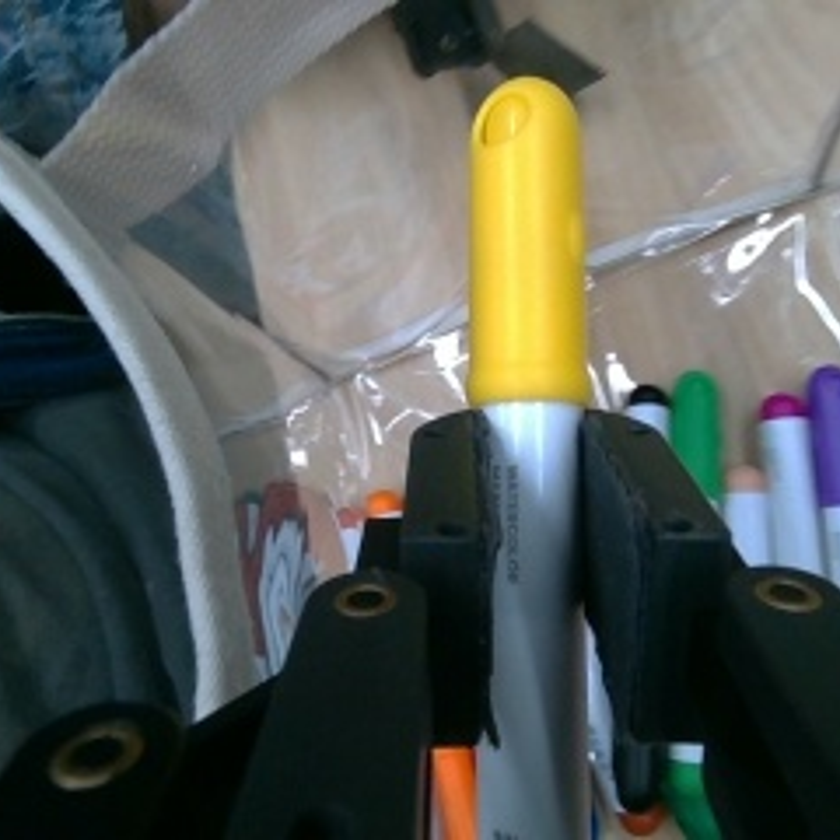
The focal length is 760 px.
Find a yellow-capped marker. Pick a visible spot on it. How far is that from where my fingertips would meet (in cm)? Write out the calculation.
Where the fingertips would meet: at (524, 464), depth ≈ 11.2 cm
Yellow-capped marker: at (530, 264), depth ≈ 12.0 cm
Ahead = object depth − fingertip depth = 12.0 − 11.2 = 0.8 cm
Right of the fingertips ≈ 0.2 cm
Down from the fingertips ≈ -3.1 cm
Total distance = √(ahead² + right² + down²) = √(0.8² + 0.2² + (-3.1)²) = 3.2 cm
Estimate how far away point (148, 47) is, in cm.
13.3
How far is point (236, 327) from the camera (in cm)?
31.5
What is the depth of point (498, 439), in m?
0.113
